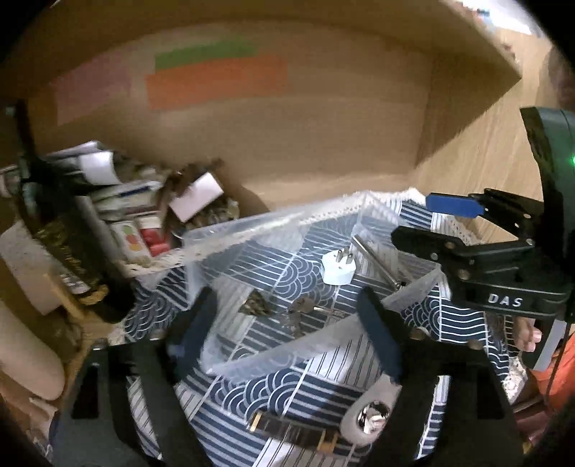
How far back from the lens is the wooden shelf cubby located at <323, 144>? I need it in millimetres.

360

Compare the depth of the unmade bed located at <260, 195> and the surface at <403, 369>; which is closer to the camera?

Not in the image.

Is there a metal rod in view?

Yes.

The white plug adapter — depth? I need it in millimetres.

252

